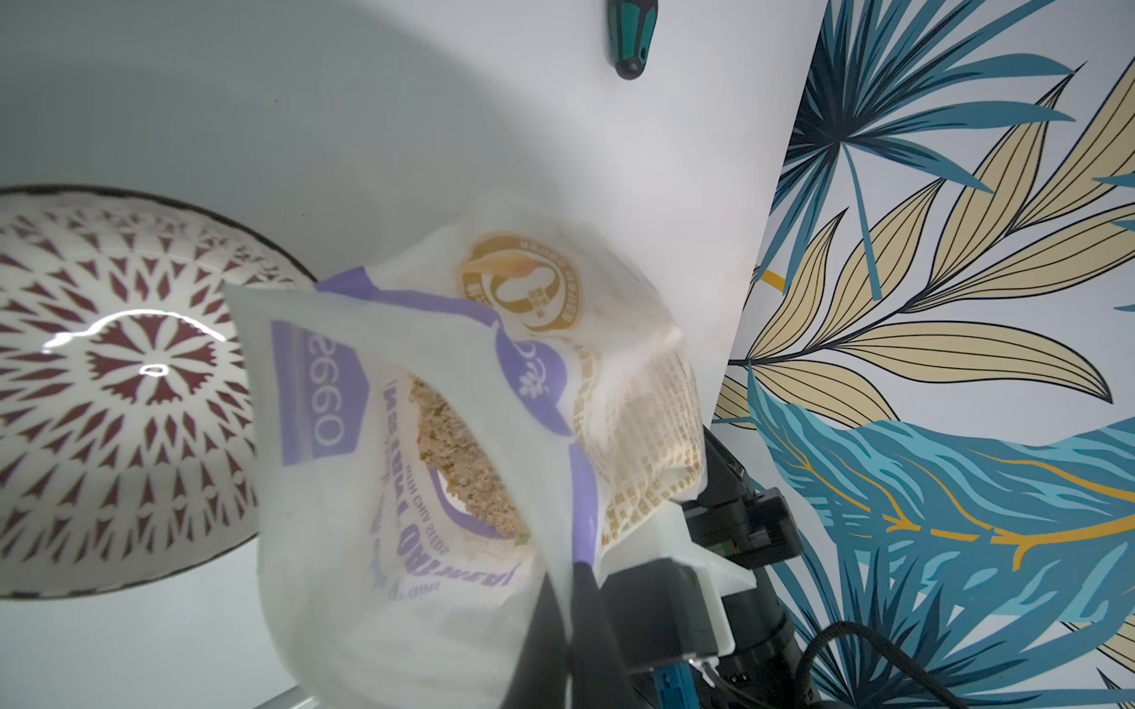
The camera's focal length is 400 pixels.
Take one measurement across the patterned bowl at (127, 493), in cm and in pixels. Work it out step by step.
Actual size ≈ 11.3 cm
Opposite edges: (156, 197), (156, 579)
Size in the image = 579 - 197 = 382 px
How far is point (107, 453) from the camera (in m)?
0.141
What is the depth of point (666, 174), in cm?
35.2
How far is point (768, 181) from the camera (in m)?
0.501
